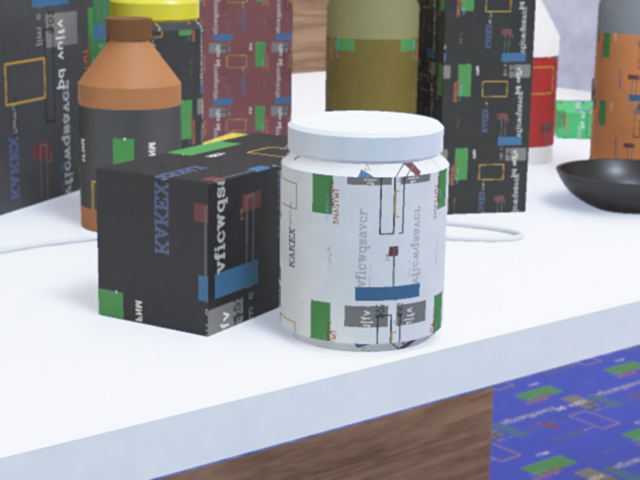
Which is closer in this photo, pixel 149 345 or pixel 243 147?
pixel 149 345

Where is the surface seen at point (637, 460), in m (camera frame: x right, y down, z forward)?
(0.662, 0.460, 2.981)

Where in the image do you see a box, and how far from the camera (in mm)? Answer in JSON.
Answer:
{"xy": [192, 235], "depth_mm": 702}

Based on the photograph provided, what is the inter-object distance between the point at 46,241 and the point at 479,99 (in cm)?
31.3

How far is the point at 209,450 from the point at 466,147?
1.410 ft

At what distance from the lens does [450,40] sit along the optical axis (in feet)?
3.195

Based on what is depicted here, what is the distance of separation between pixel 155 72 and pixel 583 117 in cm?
55.0

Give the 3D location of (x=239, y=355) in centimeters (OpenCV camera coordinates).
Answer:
(-3.8, 5.5, 68.2)

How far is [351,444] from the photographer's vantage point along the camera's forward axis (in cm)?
255.4

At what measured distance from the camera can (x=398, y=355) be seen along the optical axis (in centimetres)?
68.8

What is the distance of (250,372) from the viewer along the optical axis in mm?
658

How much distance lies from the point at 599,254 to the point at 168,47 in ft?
1.077

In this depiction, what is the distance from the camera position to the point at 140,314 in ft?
2.392

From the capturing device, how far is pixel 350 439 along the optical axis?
2.550m

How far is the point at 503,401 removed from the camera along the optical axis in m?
3.325

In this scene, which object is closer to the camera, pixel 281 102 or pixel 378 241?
pixel 378 241

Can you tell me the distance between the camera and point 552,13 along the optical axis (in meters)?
3.987

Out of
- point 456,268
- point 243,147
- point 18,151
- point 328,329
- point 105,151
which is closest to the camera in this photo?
point 328,329
